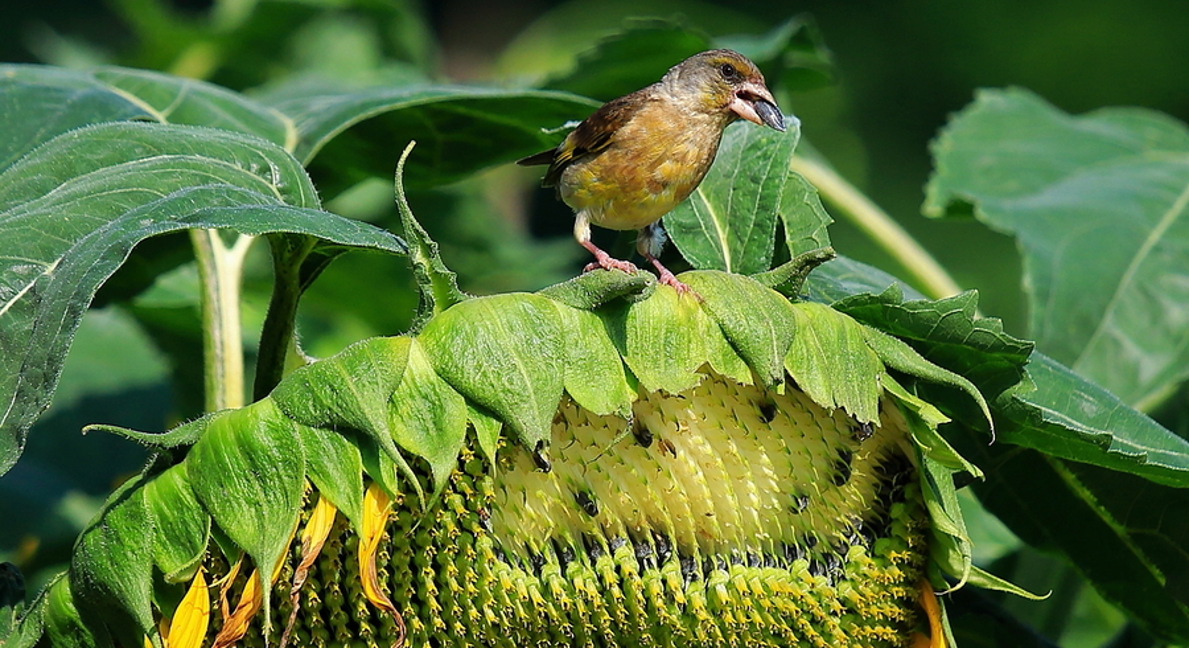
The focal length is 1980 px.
> Planning a pinch grasp: is the sunflower bract leaf @ [252, 480] narrower than the 2 inches finger gap?
Yes
> The sunflower bract leaf @ [252, 480] — depth? Use inches. A rough figure will do.
The sunflower bract leaf @ [252, 480] sits about 23 inches away.
